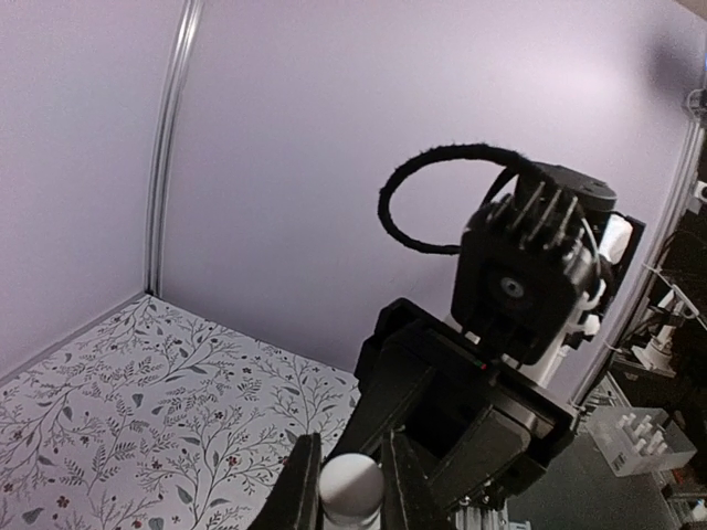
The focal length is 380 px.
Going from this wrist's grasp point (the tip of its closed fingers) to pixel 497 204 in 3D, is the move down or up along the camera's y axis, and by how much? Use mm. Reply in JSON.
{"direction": "up", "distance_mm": 65}

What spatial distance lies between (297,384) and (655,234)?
0.754 m

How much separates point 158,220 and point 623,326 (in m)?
1.027

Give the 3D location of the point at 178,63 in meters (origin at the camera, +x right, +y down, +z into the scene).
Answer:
(-0.358, -0.409, 0.657)

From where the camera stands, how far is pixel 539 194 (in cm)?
8.9

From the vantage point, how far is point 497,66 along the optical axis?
0.562 m

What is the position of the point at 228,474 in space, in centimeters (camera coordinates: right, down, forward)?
(-16.5, 28.9, 43.5)

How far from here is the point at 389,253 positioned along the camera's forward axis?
701mm

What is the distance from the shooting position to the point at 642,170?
0.551 meters

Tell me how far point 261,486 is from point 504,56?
0.772 metres

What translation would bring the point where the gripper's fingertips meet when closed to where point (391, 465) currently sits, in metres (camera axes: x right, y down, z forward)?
(0.009, -0.004, -0.015)

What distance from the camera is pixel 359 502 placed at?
2.77 inches

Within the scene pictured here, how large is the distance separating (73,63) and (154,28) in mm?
203

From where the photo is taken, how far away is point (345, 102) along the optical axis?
63.7 cm

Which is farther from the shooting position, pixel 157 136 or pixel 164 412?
pixel 157 136

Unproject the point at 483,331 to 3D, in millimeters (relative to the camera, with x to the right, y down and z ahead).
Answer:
(43, 23, 115)

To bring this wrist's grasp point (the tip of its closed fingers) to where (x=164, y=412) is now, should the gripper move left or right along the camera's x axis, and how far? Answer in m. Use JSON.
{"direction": "left", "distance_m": 0.285}

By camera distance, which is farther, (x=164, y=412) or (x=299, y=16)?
(x=299, y=16)

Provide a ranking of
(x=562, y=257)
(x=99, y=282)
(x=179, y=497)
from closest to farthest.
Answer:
(x=562, y=257), (x=179, y=497), (x=99, y=282)

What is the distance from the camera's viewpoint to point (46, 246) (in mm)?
493

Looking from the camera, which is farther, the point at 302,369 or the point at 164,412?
the point at 302,369

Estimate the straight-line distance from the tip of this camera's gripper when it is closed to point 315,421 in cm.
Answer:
53.3

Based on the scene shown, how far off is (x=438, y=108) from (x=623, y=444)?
2.492 feet

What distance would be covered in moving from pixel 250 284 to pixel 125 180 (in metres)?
0.344

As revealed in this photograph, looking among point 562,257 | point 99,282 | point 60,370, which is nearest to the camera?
point 562,257

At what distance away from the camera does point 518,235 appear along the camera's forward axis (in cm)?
8.5

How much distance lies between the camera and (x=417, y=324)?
0.519 feet
